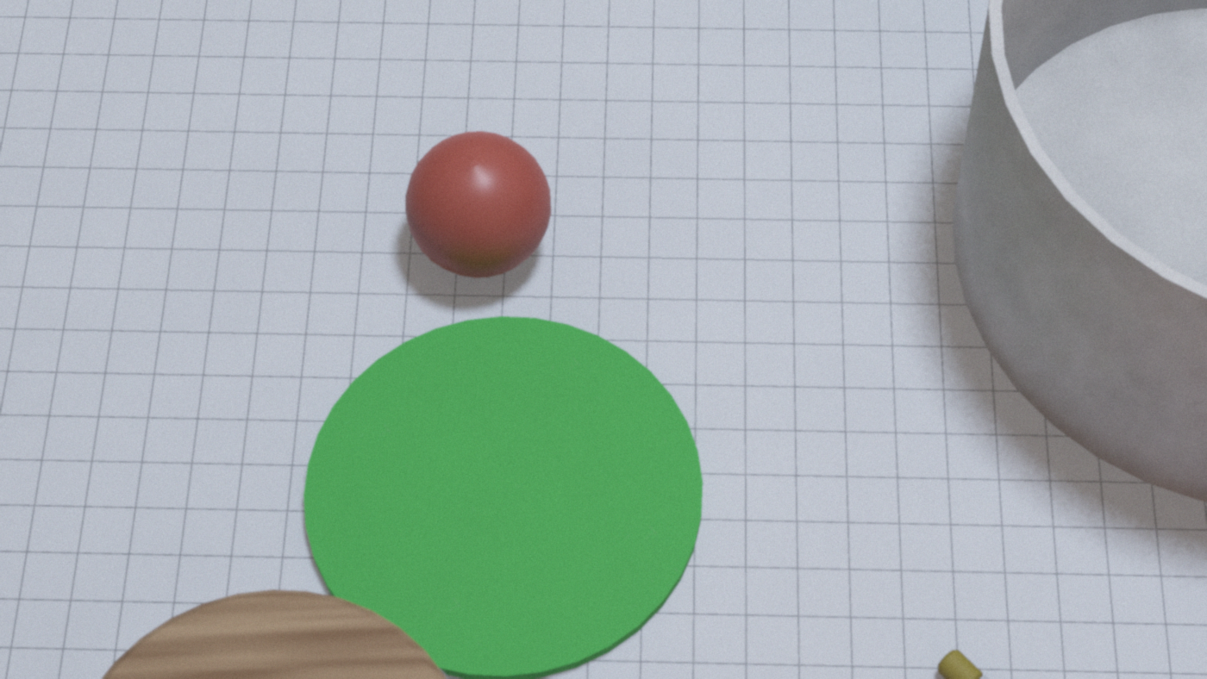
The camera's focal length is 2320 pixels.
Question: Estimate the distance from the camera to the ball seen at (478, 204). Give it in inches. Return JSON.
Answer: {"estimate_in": 24.1}

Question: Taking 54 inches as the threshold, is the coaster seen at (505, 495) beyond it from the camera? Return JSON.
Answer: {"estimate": false}

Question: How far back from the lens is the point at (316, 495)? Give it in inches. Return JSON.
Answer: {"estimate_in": 23.9}

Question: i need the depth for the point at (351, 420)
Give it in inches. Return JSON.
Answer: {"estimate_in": 24.3}

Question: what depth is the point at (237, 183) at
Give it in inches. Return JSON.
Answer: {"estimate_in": 26.0}

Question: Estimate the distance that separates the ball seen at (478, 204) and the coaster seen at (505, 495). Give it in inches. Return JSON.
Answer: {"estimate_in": 3.0}

